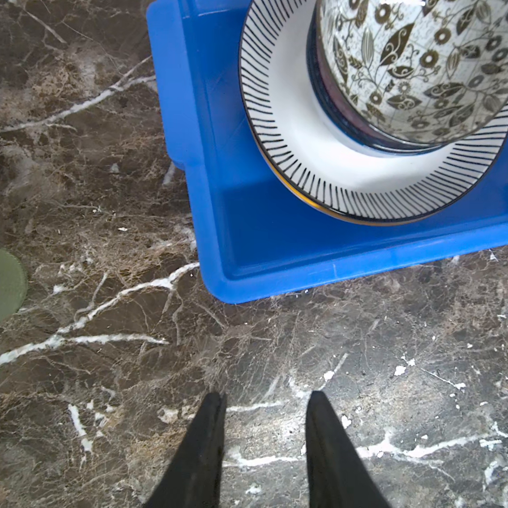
Q1. By how much, and which way, is the bin at 303,269 off to the side of the gripper in m? Tell me briefly.
A1. Something like 0.024 m right.

Q2. By how much, and which way, is the leaf bowl at 434,49 off to the side of the gripper in m? Tell me briefly.
A2. Something like 0.114 m right.

Q3. By how much, and which way, is the striped plate at 303,148 off to the side of the gripper in m? Tell me briefly.
A3. Something like 0.033 m right.

Q4. Quick one: in the hand's frame, is the striped plate at 303,148 up or down from the tool line, and how far in m? Tell me briefly.
A4. Estimate: 0.043 m up.

Q5. Would moving the gripper 0.19 m in its pointing direction leave it still before the bin at 303,269? True or false?
A5. false

Q6. How far in the gripper's pointing direction does the striped plate at 303,148 lie beyond the fingertips in m? Tell me briefly.
A6. It's 0.174 m.

